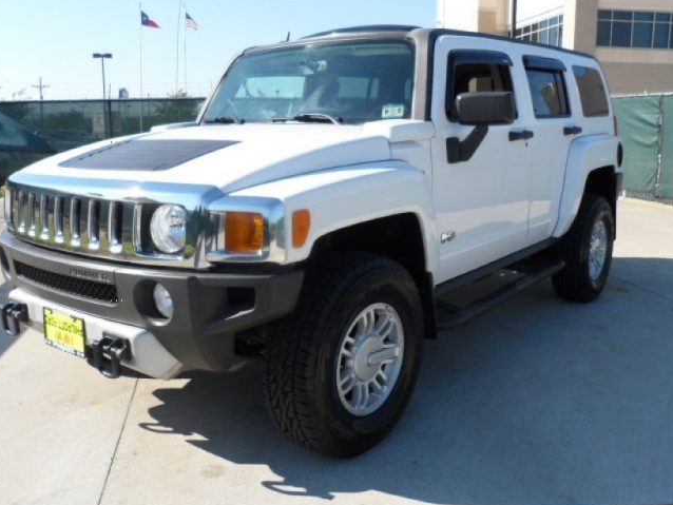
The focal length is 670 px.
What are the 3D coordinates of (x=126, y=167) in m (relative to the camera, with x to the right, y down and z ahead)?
(-0.98, -0.40, 3.07)

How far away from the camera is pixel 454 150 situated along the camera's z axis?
3.66 meters

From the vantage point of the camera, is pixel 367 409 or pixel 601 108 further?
pixel 601 108

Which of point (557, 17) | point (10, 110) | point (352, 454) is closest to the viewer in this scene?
point (352, 454)

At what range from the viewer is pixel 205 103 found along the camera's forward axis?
4.66 metres

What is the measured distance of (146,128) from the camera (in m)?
15.0

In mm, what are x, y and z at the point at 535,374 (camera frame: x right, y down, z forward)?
(1237, 762, 4176)

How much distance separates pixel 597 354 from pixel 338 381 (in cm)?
232

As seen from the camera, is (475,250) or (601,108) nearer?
(475,250)

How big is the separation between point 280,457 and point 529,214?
2.52m

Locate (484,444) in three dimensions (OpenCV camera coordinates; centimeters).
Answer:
(73, 95, 332)

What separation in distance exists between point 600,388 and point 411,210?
171cm

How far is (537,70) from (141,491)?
3.81m

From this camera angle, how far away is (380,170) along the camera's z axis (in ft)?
10.3

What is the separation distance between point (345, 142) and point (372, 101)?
25.6 inches

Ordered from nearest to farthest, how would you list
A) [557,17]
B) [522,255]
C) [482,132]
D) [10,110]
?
[482,132] → [522,255] → [10,110] → [557,17]

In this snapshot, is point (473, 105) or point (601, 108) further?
point (601, 108)

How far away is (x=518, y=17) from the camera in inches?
1418

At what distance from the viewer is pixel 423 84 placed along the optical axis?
357 centimetres

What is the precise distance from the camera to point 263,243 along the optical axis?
2584mm

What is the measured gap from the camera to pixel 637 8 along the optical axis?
30.3 metres

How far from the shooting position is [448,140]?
3634 mm

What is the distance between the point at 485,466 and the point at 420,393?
32.5 inches
